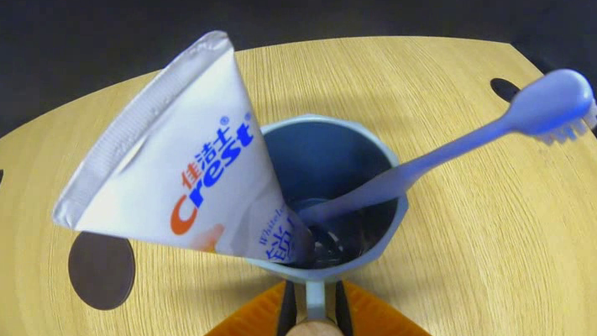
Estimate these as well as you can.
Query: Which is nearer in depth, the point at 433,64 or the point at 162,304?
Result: The point at 162,304, I think.
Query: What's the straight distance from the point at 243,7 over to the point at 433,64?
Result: About 26.6 cm apart.
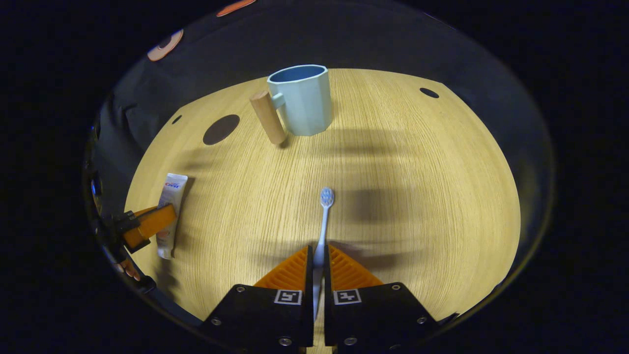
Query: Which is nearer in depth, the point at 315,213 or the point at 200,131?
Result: The point at 315,213, I think.
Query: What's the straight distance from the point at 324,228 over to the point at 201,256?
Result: About 17.3 cm apart.
